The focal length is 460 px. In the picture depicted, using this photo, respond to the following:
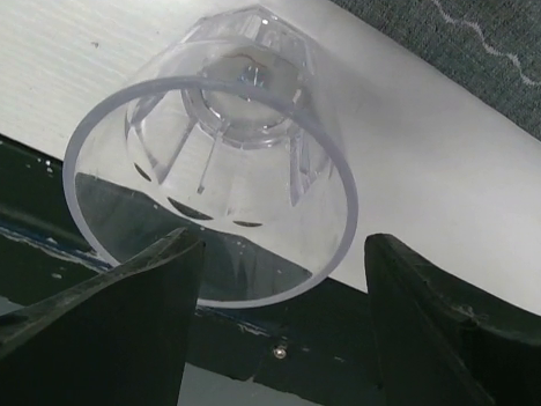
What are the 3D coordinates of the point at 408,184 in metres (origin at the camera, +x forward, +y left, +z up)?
(0.221, -0.068, 0.009)

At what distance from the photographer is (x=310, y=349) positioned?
315mm

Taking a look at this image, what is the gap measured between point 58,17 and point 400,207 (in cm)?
17.9

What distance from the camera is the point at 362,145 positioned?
8.24 inches

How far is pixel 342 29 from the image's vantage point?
176mm

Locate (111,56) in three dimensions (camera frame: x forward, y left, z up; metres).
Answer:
(0.194, 0.068, 0.063)

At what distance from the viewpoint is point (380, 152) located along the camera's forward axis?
0.211 meters

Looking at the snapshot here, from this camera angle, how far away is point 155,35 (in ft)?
0.609

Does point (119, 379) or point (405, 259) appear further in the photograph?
point (405, 259)

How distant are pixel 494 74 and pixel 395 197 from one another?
0.074 meters

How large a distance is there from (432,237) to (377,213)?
3.5 cm

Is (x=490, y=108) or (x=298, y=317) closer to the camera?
(x=490, y=108)

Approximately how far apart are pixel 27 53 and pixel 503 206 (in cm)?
23.5

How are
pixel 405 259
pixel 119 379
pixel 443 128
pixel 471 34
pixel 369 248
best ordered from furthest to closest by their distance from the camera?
pixel 443 128 > pixel 471 34 > pixel 369 248 > pixel 405 259 > pixel 119 379

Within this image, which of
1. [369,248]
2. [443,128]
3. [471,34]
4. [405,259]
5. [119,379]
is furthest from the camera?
[443,128]

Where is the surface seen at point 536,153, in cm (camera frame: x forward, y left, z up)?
(20.3, -12.3, 2.3)

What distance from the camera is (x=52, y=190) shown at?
0.803 feet

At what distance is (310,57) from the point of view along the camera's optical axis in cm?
18.4

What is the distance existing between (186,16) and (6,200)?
15.2cm

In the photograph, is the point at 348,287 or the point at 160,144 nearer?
the point at 160,144

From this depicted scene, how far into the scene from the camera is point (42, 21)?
18.7 centimetres

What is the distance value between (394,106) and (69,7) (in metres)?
0.141

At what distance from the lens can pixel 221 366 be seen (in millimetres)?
336
